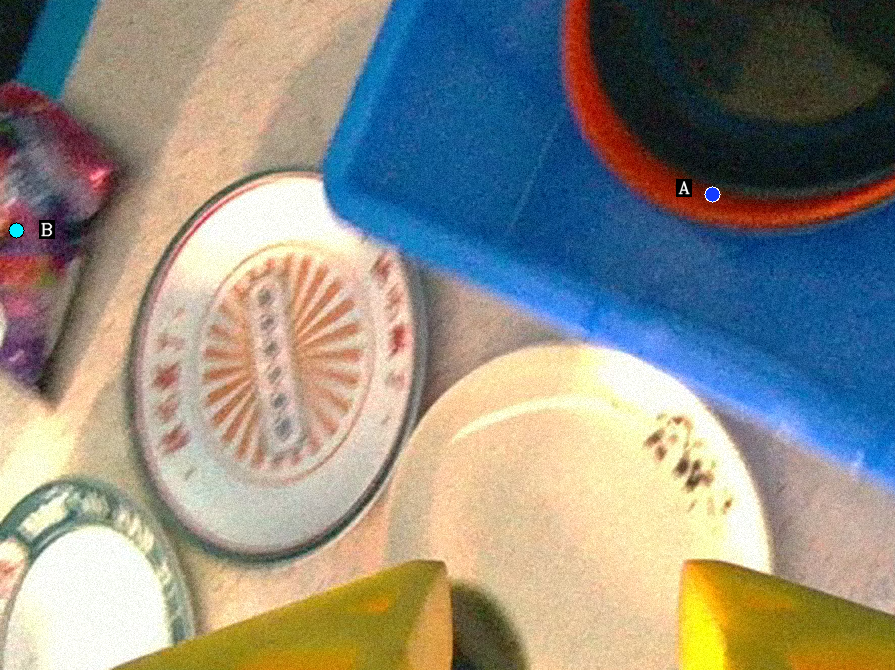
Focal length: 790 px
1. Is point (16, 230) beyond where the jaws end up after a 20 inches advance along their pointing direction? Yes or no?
No.
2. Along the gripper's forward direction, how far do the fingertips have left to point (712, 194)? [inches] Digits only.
6.8
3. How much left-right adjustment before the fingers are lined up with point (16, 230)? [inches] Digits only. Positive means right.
-11.3
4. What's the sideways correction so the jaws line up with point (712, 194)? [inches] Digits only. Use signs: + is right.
1.9
